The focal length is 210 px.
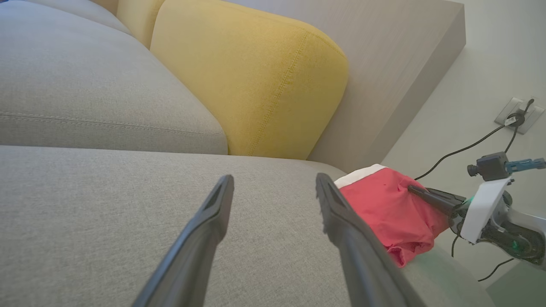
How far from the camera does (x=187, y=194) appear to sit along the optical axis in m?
0.229

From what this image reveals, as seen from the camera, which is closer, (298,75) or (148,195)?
(148,195)

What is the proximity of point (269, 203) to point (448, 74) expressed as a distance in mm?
869

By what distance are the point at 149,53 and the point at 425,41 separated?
106.1 centimetres

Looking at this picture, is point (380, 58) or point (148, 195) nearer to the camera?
point (148, 195)

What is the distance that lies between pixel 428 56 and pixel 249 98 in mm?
505

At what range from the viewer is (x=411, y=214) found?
33.5 centimetres

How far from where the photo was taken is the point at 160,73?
2.292ft

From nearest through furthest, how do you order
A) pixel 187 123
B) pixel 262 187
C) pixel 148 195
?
pixel 148 195 < pixel 262 187 < pixel 187 123

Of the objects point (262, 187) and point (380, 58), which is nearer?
point (262, 187)

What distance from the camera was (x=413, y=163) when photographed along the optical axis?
803 mm

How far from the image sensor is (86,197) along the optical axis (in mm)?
173

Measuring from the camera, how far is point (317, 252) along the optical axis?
0.771 ft

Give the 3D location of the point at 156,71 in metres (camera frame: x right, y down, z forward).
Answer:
(-0.391, -0.307, 0.687)

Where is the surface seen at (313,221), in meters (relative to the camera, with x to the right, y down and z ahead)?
(0.056, 0.081, 0.288)

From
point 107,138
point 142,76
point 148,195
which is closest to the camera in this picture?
point 148,195

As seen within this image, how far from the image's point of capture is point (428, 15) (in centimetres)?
54.9

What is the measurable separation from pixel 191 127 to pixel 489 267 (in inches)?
40.29

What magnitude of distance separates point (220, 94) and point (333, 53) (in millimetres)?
356

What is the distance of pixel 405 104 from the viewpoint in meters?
0.647

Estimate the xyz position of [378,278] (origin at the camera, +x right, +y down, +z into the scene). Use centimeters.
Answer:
(2.9, 3.2, 5.6)

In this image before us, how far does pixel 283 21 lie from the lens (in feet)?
1.806

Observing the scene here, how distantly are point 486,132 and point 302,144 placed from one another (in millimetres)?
616
